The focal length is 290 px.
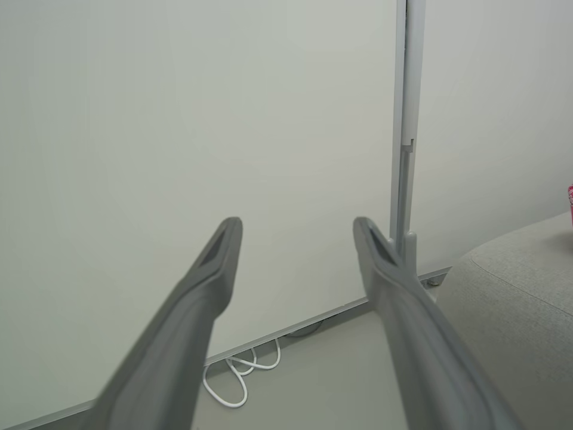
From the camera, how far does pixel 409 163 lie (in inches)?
28.74

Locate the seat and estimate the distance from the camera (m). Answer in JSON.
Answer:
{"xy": [551, 334], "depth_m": 0.352}

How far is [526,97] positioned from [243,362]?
111.7 centimetres

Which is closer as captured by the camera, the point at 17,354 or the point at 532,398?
the point at 532,398

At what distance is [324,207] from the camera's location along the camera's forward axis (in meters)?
0.679

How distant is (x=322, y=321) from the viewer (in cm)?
85.9

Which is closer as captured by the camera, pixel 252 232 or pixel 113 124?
pixel 113 124

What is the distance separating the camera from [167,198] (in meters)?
0.550

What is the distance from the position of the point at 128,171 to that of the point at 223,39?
28.1 centimetres

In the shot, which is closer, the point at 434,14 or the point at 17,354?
the point at 17,354

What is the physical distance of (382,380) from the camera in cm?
66.7

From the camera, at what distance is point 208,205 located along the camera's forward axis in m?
0.582

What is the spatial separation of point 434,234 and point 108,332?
85.6 cm

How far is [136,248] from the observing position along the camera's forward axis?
559mm

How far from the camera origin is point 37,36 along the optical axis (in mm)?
413

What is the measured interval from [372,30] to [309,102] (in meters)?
0.205

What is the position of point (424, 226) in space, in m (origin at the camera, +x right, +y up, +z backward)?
(0.406, -0.034, -0.828)

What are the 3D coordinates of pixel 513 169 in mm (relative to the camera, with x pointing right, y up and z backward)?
(751, 151, -896)
